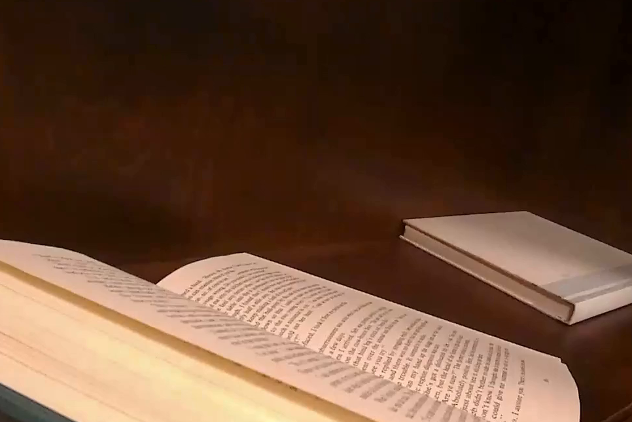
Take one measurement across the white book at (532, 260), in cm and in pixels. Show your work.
Real size ≈ 21.0 cm
Opposite edges: (430, 217), (631, 302)
Size in the image = √((631 - 430)² + (302 - 217)²) = 218 px
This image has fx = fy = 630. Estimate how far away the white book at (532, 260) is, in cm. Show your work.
Depth = focal length × real size / size in the image = 630 × 21.0 / 218 = 60.7 cm
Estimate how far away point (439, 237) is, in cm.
60.8
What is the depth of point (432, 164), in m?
0.64
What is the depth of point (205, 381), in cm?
17.5
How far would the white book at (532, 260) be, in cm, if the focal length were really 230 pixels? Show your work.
Depth = focal length × real size / size in the image = 230 × 21.0 / 218 = 22.2 cm
